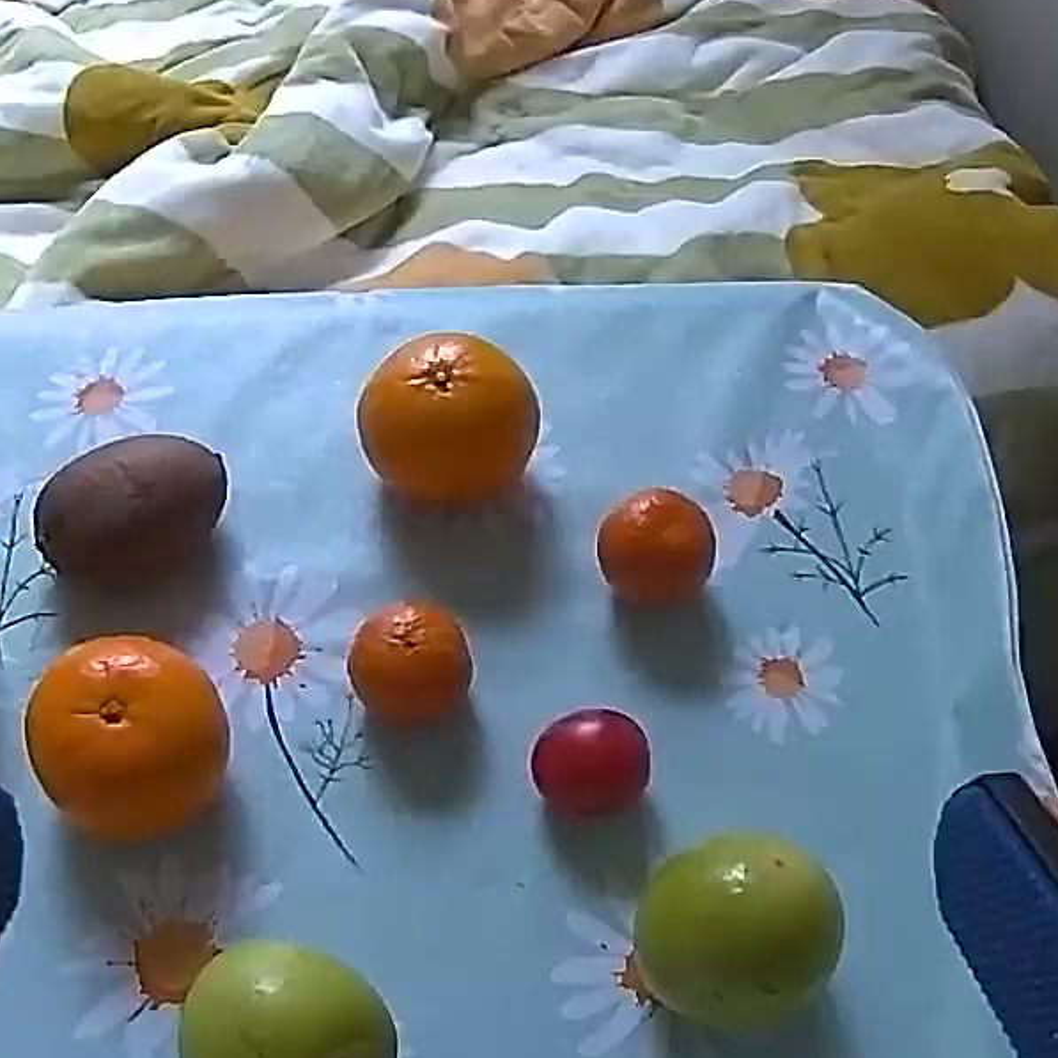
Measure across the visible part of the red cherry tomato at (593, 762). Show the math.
Real size ≈ 3.3 cm
Edges: (530, 762), (649, 762)
Size in pixels = 649 − 530 = 119 px
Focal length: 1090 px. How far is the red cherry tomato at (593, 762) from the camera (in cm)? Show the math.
Distance from the camera = focal length × real size / size in pixels = 1090 × 3.3 / 119 = 30.2 cm
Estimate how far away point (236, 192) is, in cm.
64.9
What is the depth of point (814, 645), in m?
0.34
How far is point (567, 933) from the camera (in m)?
0.29
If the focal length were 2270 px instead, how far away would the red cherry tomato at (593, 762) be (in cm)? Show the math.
Distance from the camera = focal length × real size / size in pixels = 2270 × 3.3 / 119 = 62.9 cm
